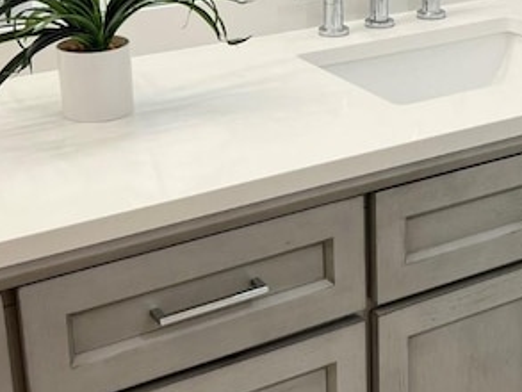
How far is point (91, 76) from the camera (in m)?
1.569
